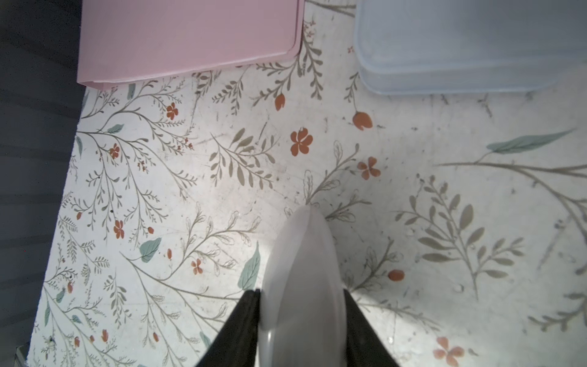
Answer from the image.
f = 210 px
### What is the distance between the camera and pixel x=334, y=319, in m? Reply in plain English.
The range from the camera to pixel x=334, y=319 is 0.072 m.

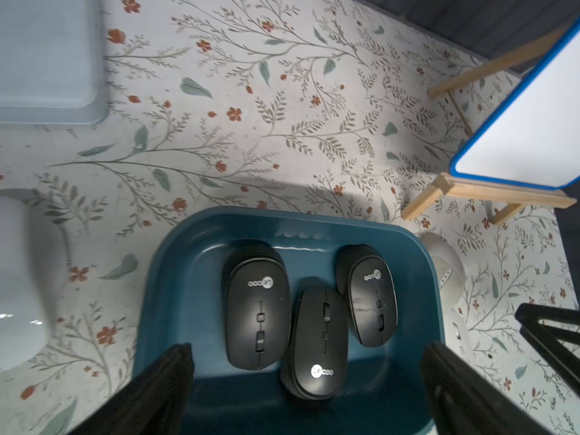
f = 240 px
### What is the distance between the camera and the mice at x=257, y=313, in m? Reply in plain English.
The range from the camera to the mice at x=257, y=313 is 0.206 m.

